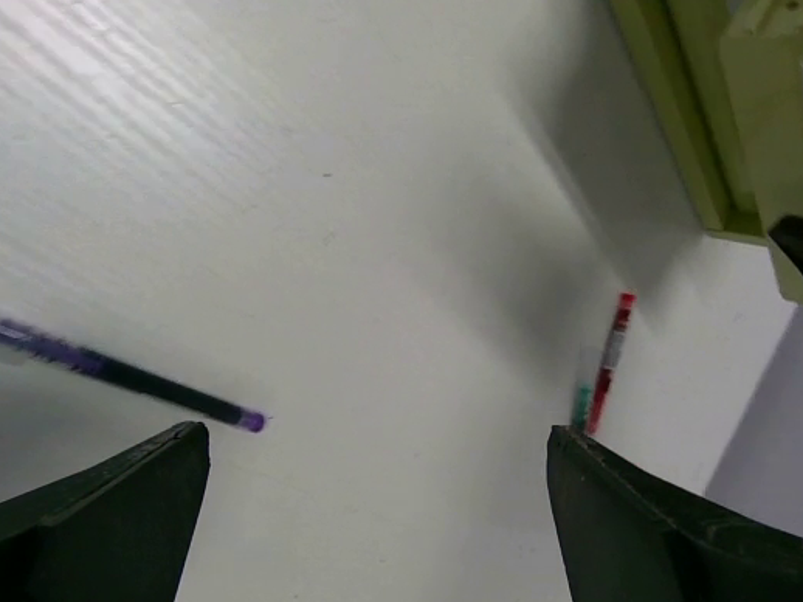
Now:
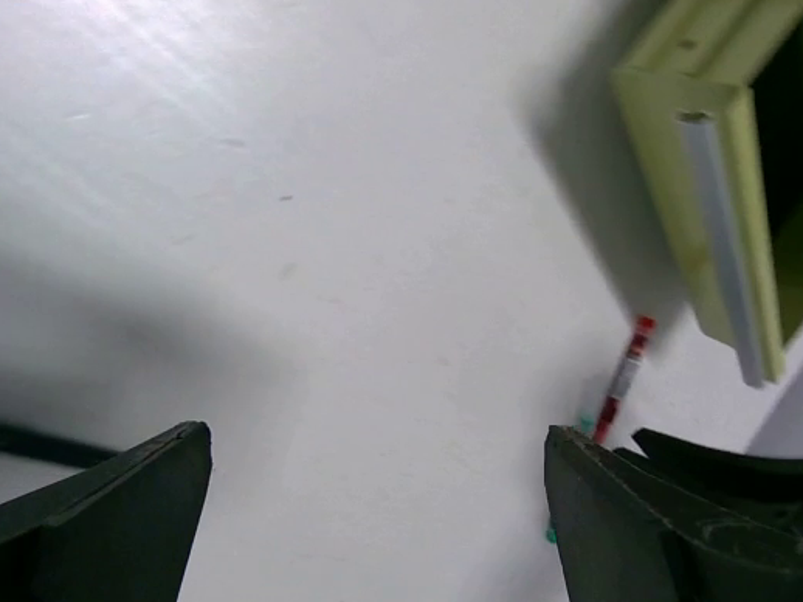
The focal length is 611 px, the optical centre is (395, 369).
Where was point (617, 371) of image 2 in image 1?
[607, 344]
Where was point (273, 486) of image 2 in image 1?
[326, 436]
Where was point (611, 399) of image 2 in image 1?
[605, 370]
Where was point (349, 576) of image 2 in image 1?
[390, 533]
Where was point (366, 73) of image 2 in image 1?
[393, 72]
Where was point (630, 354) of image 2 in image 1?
[617, 327]
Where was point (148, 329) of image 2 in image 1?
[229, 282]
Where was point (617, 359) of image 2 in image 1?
[606, 332]
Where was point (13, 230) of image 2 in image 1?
[134, 192]
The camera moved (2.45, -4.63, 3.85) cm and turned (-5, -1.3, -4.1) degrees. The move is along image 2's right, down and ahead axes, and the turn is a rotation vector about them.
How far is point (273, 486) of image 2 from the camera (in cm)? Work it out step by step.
In image 1: (326, 436)
Lens distortion: small
Without the rotation = (326, 436) rotated by (5, 1.3, 4.1) degrees = (338, 378)
Disparity in y = 378 - 486 = -108 px
Pixels from centre = 378 - 369 = 9 px
Depth = (focal length * move down - pixels from centre * move ahead) / disparity = (611 * (-4.63) - 9 * 3.85) / (-108) = (-2828.93 - 34.65) / (-108) = -2863.58 / (-108) = 26.5 cm
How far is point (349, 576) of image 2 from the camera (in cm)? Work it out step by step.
In image 1: (390, 533)
Lens distortion: small
Without the rotation = (390, 533) rotated by (5, 1.3, 4.1) degrees = (394, 477)
Disparity in y = 477 - 576 = -99 px
Pixels from centre = 477 - 369 = 108 px
Depth = (focal length * move down - pixels from centre * move ahead) / disparity = (611 * (-4.63) - 108 * 3.85) / (-99) = (-2828.93 - 415.8) / (-99) = -3244.73 / (-99) = 32.8 cm
